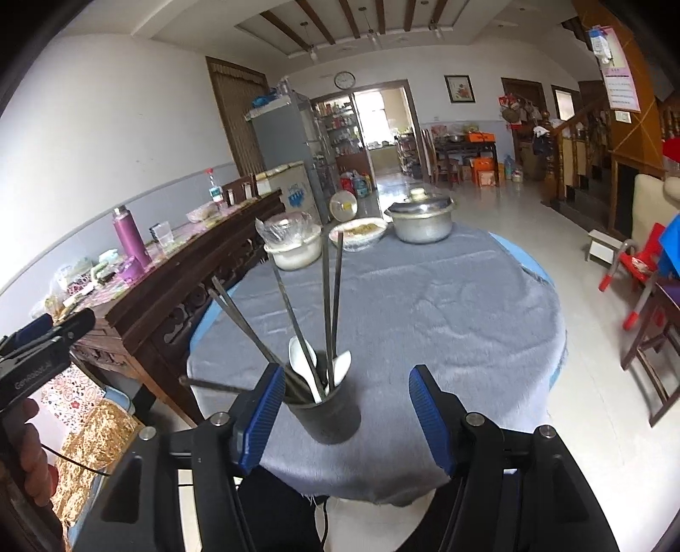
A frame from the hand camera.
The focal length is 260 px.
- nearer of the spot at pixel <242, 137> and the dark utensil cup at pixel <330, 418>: dark utensil cup at pixel <330, 418>
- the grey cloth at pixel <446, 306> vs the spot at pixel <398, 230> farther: spot at pixel <398, 230>
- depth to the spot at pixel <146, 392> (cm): 123.0
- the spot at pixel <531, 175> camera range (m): 3.419
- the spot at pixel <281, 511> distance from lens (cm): 30.0
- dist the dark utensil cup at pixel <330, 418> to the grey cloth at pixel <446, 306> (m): 0.316
